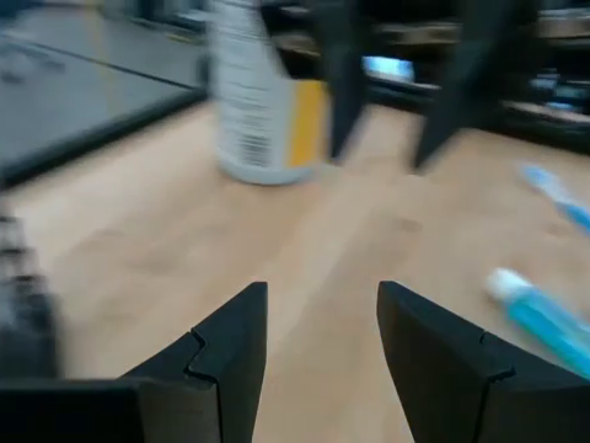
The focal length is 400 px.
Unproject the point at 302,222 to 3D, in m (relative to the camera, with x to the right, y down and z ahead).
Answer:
(0.007, 0.001, 0.366)

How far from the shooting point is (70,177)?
0.394 metres

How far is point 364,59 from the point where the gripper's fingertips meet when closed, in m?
0.142

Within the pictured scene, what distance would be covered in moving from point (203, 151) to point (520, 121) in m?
0.437

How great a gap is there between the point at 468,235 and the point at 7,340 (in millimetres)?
358

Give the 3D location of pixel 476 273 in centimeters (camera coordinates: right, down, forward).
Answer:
(14.8, 4.3, 32.8)

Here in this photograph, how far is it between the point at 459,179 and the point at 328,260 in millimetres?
219

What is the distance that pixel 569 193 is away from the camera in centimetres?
44.8

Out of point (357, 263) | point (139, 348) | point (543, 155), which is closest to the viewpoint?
point (139, 348)

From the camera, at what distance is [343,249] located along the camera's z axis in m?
0.339

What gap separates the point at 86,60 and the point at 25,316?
147.95 inches

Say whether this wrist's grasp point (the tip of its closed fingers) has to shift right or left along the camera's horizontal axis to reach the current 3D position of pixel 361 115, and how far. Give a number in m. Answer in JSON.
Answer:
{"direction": "right", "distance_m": 0.027}

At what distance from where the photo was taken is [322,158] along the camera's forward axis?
1.537 ft

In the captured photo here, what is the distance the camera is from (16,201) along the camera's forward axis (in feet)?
1.169

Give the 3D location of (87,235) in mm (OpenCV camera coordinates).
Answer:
(-172, 12, 325)

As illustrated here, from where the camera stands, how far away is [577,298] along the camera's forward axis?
31.3cm

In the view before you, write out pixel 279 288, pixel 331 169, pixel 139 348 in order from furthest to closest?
1. pixel 331 169
2. pixel 279 288
3. pixel 139 348

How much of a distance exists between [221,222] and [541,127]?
464mm

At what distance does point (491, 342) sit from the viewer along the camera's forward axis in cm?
7.0

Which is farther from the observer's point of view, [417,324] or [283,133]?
[283,133]

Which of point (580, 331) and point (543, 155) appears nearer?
point (580, 331)

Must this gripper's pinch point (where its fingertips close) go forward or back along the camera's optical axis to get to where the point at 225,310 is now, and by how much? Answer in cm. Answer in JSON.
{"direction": "back", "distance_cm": 2.5}

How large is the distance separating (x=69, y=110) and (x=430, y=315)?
9.724 ft

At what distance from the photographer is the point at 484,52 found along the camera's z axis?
6.40 inches

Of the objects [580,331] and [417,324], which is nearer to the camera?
[417,324]

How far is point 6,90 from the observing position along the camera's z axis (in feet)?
8.863

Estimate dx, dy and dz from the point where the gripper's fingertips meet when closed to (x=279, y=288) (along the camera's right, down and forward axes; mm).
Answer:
(-19, 30, 186)
